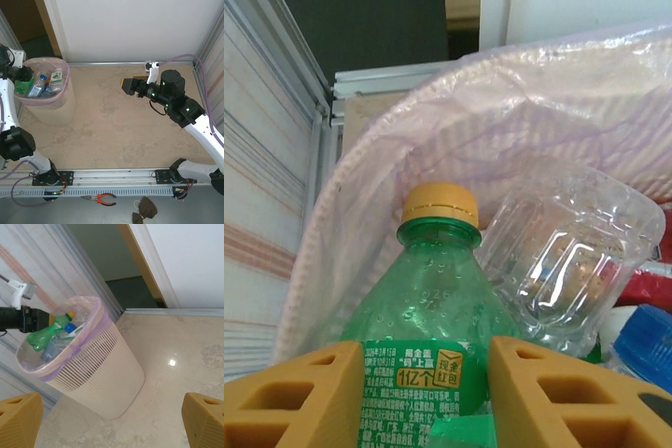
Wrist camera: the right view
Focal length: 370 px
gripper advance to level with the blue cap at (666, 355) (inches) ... 0.3
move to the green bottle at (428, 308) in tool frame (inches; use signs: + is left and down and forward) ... -0.1, -0.4, 0.2
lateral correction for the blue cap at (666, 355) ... right
